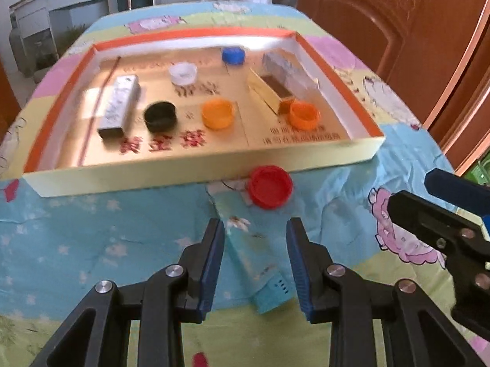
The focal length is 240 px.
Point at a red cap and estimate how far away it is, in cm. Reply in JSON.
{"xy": [271, 185], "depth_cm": 16.6}
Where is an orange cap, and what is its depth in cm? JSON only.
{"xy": [217, 111], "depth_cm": 20.5}
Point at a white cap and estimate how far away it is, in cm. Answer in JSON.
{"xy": [182, 73], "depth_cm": 23.0}
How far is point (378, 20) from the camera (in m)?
0.55
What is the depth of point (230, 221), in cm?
14.4
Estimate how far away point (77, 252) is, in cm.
12.0
